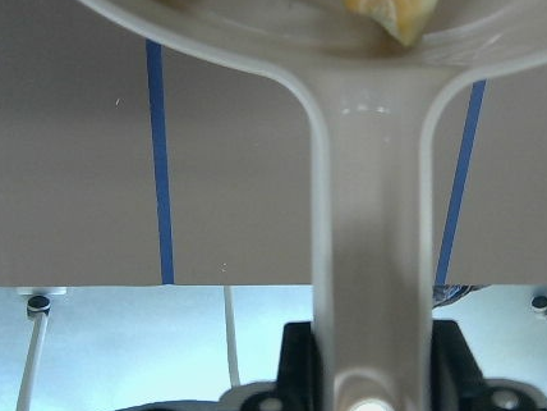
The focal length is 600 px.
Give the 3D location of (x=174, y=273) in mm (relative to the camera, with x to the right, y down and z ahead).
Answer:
(-82, 57, 509)

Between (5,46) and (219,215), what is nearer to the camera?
(5,46)

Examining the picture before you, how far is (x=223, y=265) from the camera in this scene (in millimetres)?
506

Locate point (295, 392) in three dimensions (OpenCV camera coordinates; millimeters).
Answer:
(5, 37, 120)

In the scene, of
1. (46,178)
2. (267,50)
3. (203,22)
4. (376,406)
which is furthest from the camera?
(46,178)

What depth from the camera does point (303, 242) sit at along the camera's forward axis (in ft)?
1.635

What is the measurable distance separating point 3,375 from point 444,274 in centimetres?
151.2

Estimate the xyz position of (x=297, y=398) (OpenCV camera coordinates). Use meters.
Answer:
(0.005, 0.038, 0.116)

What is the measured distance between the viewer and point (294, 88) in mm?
151

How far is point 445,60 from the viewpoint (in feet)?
0.542

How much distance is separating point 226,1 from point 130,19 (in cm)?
5.2

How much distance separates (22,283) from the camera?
1.662 ft

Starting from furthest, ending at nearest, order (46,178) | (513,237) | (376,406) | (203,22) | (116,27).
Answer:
1. (513,237)
2. (46,178)
3. (116,27)
4. (203,22)
5. (376,406)

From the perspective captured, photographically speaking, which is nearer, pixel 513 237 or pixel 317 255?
pixel 317 255

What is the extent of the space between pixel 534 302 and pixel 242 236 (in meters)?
1.340

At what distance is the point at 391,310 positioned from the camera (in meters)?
0.144

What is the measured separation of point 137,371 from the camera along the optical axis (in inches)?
66.27

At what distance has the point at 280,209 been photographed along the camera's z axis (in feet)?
1.586

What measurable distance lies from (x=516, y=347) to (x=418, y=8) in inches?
68.23

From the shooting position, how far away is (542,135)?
465 mm

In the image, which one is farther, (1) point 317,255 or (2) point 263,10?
(2) point 263,10

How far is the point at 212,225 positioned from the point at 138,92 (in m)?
0.119

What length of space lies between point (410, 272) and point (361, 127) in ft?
0.123
